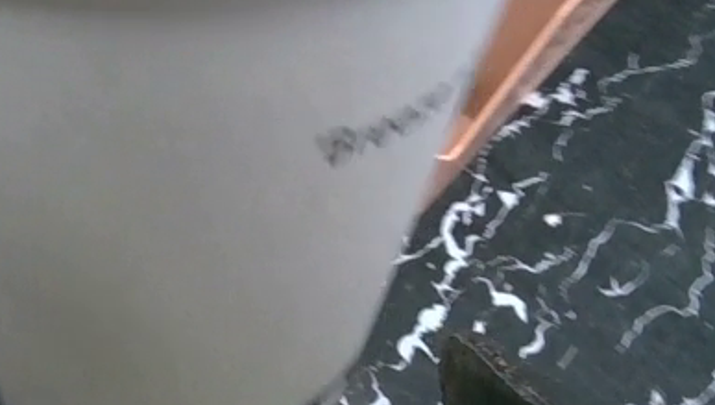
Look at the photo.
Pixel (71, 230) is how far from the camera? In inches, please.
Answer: 2.8 inches
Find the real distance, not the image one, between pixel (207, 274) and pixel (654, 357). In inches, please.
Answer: 11.6 inches
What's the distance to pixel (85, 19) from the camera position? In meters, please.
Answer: 0.053 meters
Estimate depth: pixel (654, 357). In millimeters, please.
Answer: 335 millimeters
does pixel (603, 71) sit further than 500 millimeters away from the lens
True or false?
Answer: false
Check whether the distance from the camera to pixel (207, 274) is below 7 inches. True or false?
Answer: true
